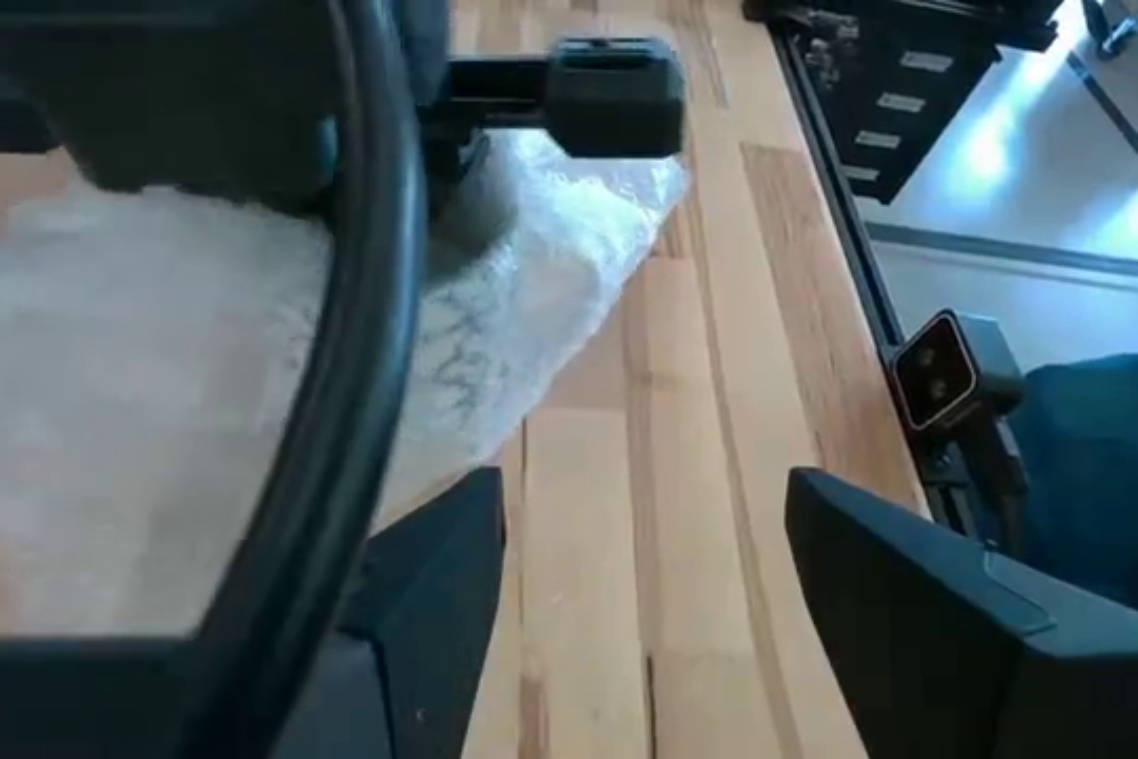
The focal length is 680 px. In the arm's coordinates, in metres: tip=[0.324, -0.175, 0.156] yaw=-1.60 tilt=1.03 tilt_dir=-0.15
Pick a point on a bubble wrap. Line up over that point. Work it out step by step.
Bubble wrap: pixel (83, 496)
Going straight down, the gripper lands at: (534, 723)
Gap right in the image ≈ -0.167 m
Gap up in the image ≈ 0.066 m
Image right, in the arm's axes = (cos(yaw), sin(yaw)) = (cos(-1.60), sin(-1.60)) = (-0.029, -1.000)
Image up, in the arm's axes = (-sin(yaw), cos(yaw)) = (1.000, -0.029)
Move = gap right × image right + gap up × image up = -0.167 × (-0.029, -1.000) + 0.066 × (1.000, -0.029) = (0.071, 0.165) m
Target = tip + move = (0.324, -0.175) + (0.071, 0.165) = (0.395, -0.010) m
Length of the move = √(0.071² + 0.165²) = 0.180 m
Lined up to begin with (within 0.02 m)? 0.180 ≥ 0.02, so no
